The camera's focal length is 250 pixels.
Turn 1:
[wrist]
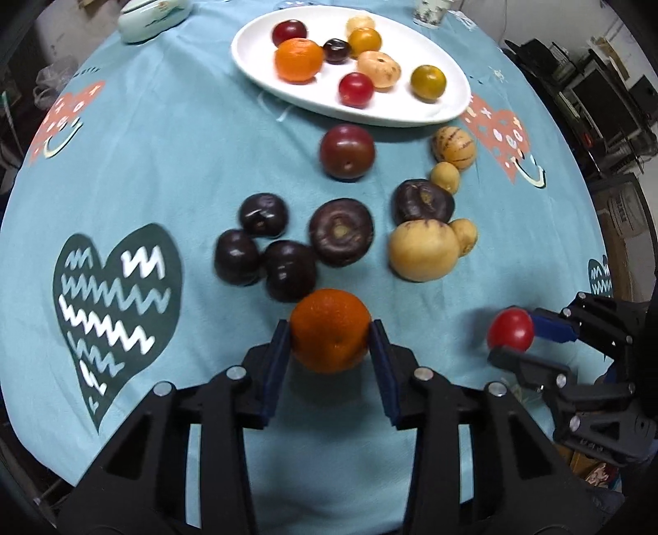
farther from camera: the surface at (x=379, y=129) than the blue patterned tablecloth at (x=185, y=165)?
Yes

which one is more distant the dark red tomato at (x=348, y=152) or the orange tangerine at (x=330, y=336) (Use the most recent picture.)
The dark red tomato

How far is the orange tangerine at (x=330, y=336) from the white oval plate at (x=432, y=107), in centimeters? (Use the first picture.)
23.5 centimeters

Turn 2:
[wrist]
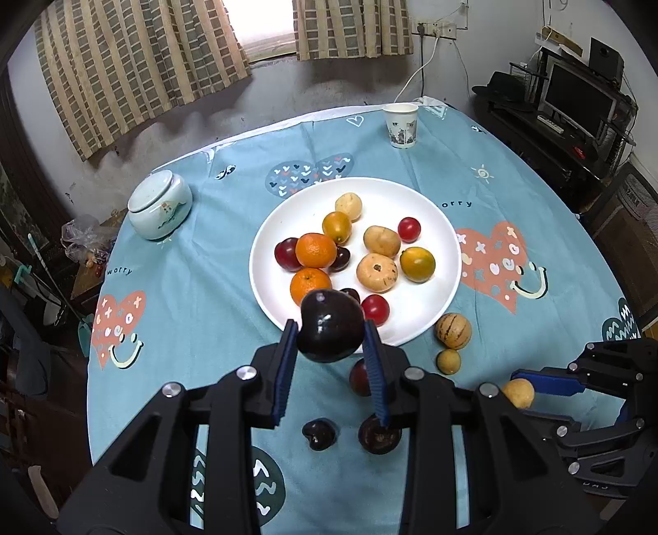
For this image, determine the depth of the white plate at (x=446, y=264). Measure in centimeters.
27.7 centimeters

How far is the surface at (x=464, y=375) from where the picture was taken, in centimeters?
22.1 centimeters

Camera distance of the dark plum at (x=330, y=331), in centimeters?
10.6 centimeters

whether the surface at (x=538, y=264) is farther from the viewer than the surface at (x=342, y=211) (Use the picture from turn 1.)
Yes

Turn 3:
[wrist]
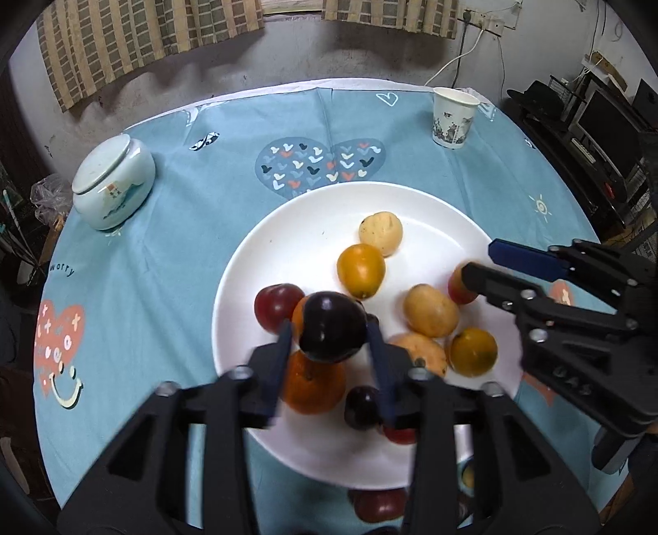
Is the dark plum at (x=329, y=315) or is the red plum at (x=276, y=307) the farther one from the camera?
The red plum

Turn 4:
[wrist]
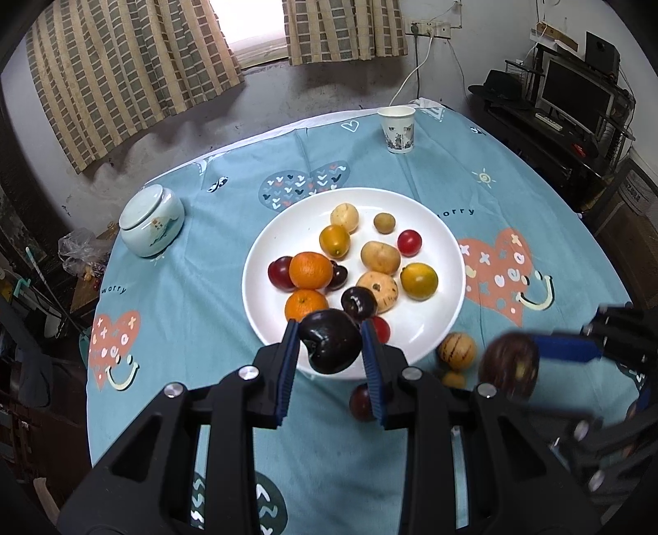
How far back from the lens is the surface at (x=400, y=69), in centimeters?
85.7 centimeters

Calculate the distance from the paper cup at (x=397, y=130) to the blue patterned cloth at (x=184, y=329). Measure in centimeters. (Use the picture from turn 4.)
47.1 centimeters

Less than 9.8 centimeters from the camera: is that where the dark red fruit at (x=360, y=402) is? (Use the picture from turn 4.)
No

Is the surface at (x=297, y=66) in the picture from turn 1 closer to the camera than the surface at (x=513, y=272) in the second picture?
Yes

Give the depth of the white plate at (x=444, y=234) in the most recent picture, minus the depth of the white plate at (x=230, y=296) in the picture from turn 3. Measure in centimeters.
10.5 centimeters

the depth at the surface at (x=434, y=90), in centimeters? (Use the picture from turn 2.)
95.4 centimeters

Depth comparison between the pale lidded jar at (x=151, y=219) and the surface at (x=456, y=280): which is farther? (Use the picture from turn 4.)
The pale lidded jar at (x=151, y=219)

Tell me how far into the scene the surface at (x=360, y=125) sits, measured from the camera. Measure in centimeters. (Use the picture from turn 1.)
19.2 centimeters

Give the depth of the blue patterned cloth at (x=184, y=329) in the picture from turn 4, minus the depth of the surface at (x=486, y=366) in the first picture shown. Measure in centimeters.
12.7 centimeters

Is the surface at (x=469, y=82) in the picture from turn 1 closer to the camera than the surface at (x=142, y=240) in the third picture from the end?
Yes

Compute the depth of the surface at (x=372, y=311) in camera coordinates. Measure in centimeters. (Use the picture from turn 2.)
24.6 centimeters

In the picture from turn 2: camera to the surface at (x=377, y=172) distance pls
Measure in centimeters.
41.8 centimeters

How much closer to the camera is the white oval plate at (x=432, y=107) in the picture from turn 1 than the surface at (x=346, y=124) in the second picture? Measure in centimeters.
32.2 centimeters

